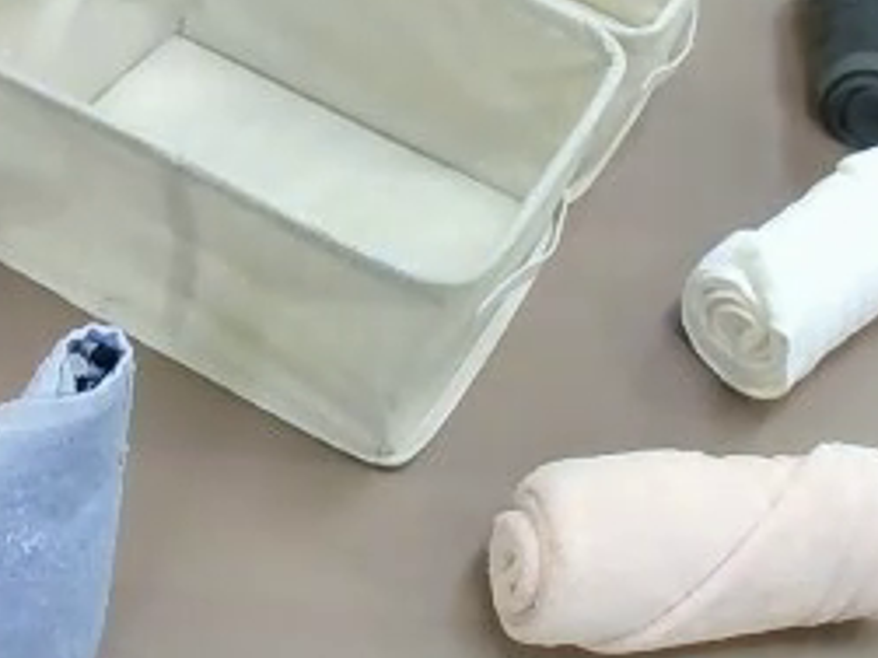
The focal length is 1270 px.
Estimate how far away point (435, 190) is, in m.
0.72
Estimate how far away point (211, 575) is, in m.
0.57
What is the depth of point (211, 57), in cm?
74.2
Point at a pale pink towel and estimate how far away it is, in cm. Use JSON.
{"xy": [627, 551], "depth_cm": 54.1}
